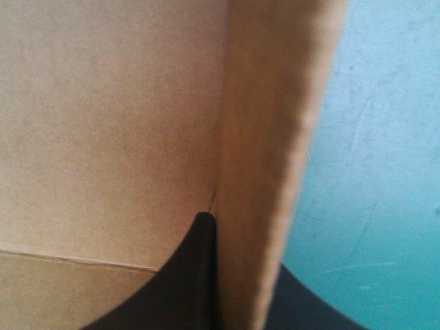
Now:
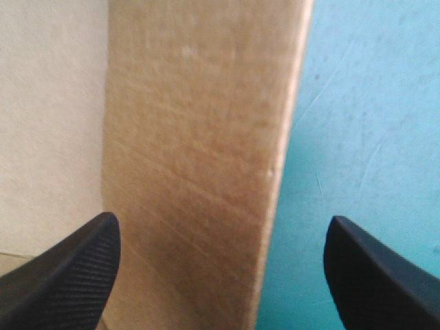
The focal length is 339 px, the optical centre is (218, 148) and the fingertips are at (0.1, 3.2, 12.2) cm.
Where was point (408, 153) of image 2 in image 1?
[401, 108]
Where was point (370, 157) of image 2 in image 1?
[360, 115]
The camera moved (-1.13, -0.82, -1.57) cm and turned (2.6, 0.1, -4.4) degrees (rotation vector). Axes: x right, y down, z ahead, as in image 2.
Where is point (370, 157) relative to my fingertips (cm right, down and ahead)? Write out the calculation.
Same point in image 1: (360, 115)
Lens distortion: small
With the camera's turn undone = (360, 115) rotated by (-2.6, -0.1, 4.4) degrees = (360, 141)
Disparity in y = 141 − 157 = -16 px
Pixels from centre = 141 − 148 = -7 px
Depth = (focal length × move down − pixels from centre × move ahead) / disparity = (339 × (-0.82) − (-7) × (-1.57)) / (-16) = (-277.98 − 10.99) / (-16) = -288.97 / (-16) = 18.1 cm
Right of the camera = (x − centre x) × depth / focal length = (370 − 218) × 18.1 / 339 = 8.1 cm
Down from the camera = (y − centre y) × depth / focal length = (157 − 148) × 18.1 / 339 = 0.5 cm
From the fingertips = (right, down, depth) − fingertips = (8.1, 0.5, 18.1) − (0.1, 3.2, 12.2) = (8.0, -2.7, 5.9) cm
Between the fingers? no
